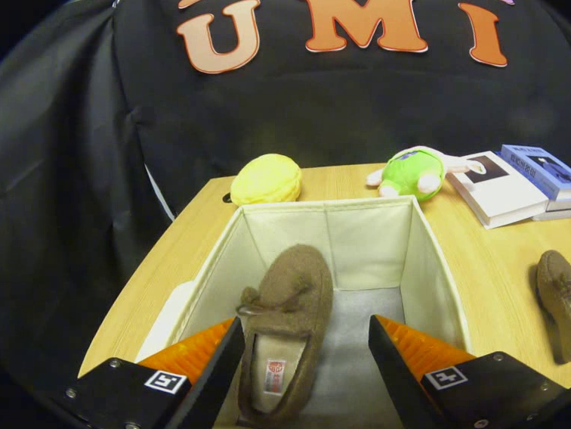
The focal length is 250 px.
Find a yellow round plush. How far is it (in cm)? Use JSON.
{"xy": [266, 179], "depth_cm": 51.5}
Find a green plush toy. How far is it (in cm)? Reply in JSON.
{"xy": [416, 172], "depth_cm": 43.7}
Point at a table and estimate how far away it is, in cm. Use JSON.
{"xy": [495, 262], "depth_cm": 33.1}
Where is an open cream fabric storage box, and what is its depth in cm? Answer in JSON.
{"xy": [375, 236], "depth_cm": 27.1}
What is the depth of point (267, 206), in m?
0.270
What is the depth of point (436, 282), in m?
0.176
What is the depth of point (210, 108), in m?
0.724
